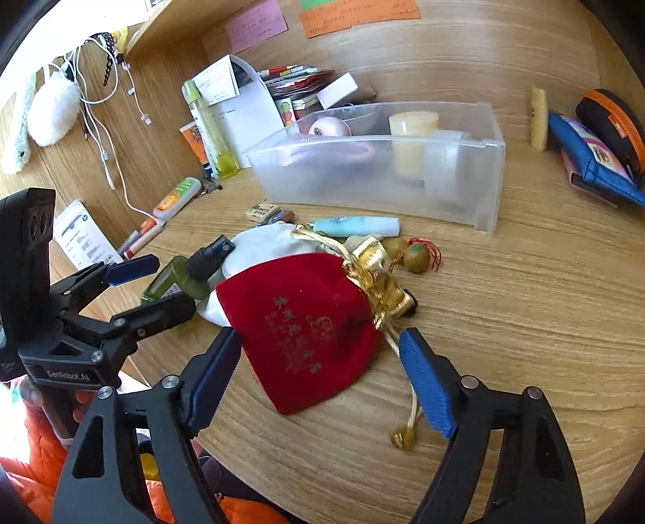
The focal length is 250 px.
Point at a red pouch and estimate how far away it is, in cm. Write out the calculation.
Location: (303, 321)
Endpoints: (246, 355), (363, 295)
Size in pixels = √((363 − 246)² + (355 − 295)²) = 131 px
Actual size ≈ 6.2 cm
Distance = focal length × actual size / size in pixels = 250 × 6.2 / 131 = 11.8 cm
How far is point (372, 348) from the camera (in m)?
0.121
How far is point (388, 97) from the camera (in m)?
0.349
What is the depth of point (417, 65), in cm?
28.0
